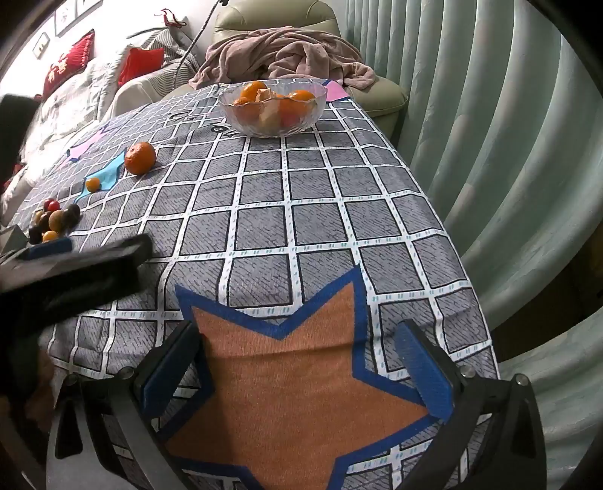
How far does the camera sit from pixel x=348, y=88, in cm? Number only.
64.8
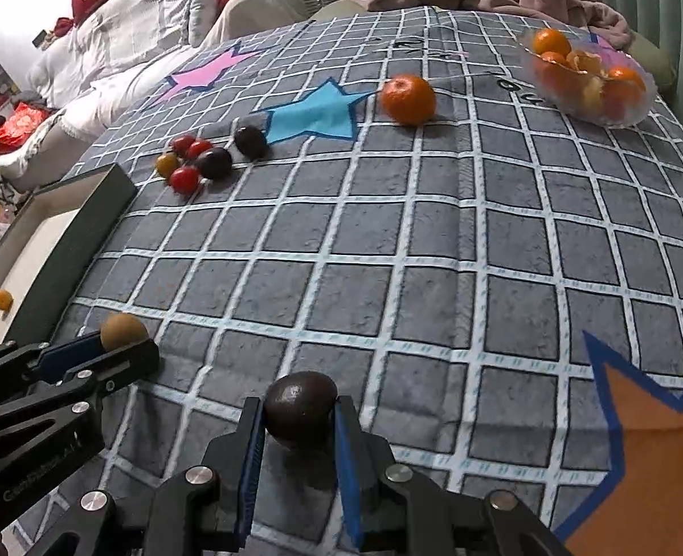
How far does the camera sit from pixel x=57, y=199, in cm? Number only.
30.2
